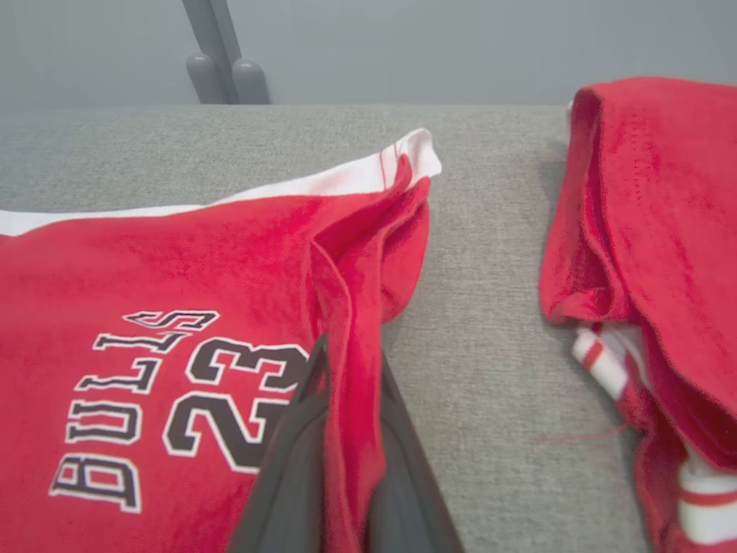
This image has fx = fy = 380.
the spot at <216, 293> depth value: 0.129 m
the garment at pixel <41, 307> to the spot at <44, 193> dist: 0.092 m
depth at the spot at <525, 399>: 0.122 m
